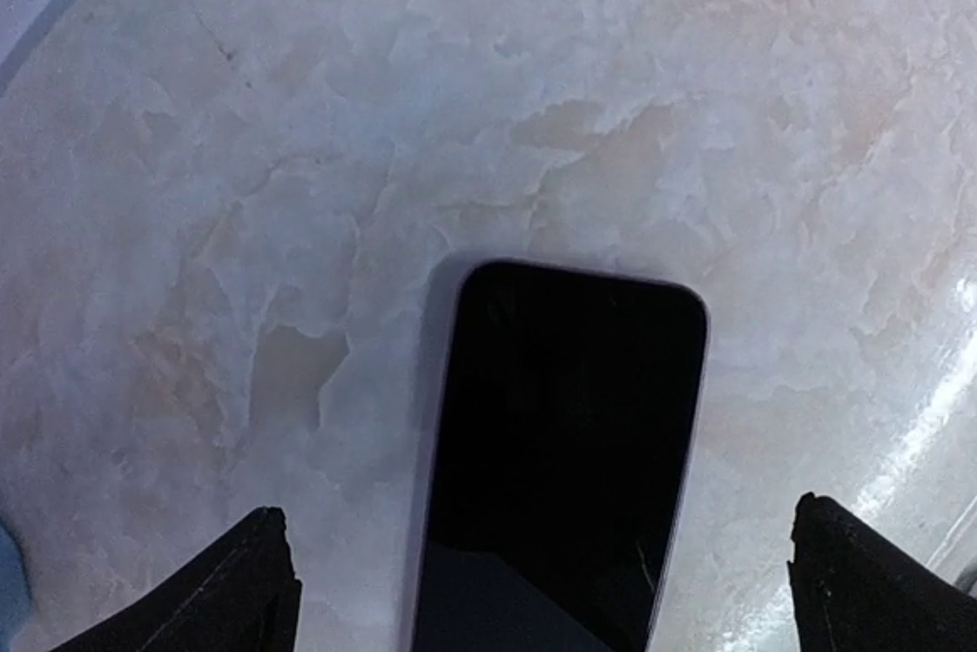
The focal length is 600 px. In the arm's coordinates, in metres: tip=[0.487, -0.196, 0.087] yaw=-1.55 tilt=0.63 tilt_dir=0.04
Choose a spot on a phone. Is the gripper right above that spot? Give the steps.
Phone: pixel (575, 366)
Where the gripper would land: (543, 468)
Error right in the picture: about 0.010 m
Error up in the picture: about 0.030 m
Picture right, in the arm's axes = (cos(yaw), sin(yaw)) = (cos(-1.55), sin(-1.55)) = (0.021, -1.000)
Picture up, in the arm's axes = (-sin(yaw), cos(yaw)) = (1.000, 0.021)
Move = error right * picture right + error up * picture up = 0.010 * (0.021, -1.000) + 0.030 * (1.000, 0.021) = (0.030, -0.009) m
Target = tip + move = (0.487, -0.196) + (0.030, -0.009) = (0.517, -0.205) m
Length of the move = sqrt(0.030^2 + (-0.009)^2) = 0.031 m
Lined up (within 0.02 m)? 0.031 >= 0.02, so no
